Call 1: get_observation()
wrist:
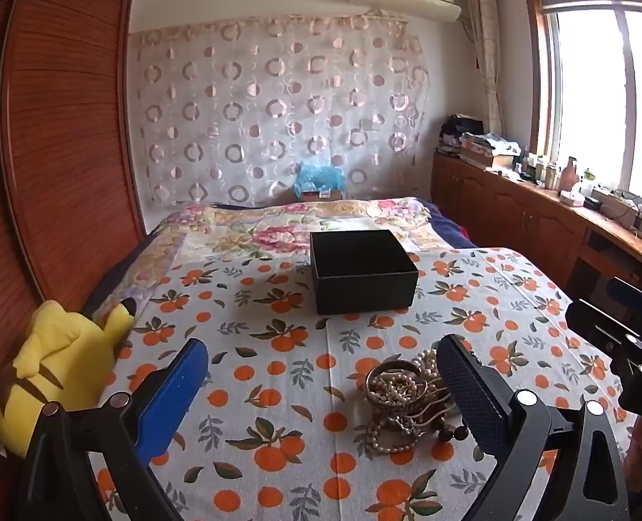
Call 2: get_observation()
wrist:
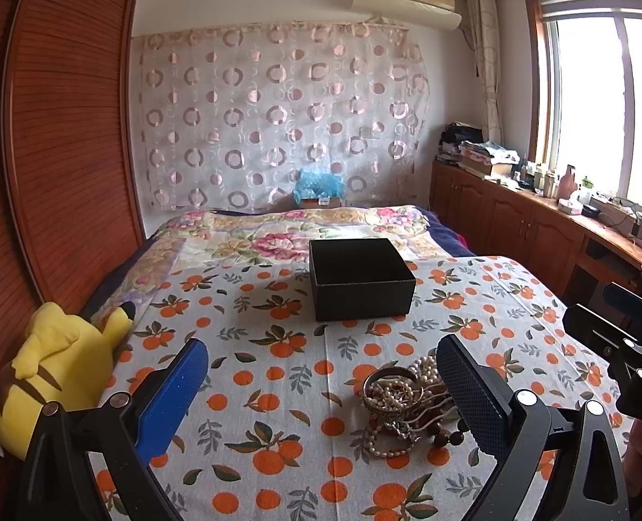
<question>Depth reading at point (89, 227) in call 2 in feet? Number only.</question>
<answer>2.5</answer>
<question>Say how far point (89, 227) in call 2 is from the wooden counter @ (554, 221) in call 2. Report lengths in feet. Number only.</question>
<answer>6.7</answer>
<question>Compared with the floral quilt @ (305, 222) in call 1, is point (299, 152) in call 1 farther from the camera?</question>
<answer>Yes</answer>
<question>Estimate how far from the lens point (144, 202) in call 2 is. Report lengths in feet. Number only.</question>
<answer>6.5</answer>
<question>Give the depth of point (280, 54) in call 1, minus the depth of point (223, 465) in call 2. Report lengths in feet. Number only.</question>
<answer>4.8</answer>
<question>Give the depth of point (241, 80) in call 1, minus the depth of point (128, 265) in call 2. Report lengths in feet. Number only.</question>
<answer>2.6</answer>
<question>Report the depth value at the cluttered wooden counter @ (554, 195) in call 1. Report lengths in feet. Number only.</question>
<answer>3.8</answer>
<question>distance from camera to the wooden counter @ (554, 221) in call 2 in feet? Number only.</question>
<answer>3.5</answer>
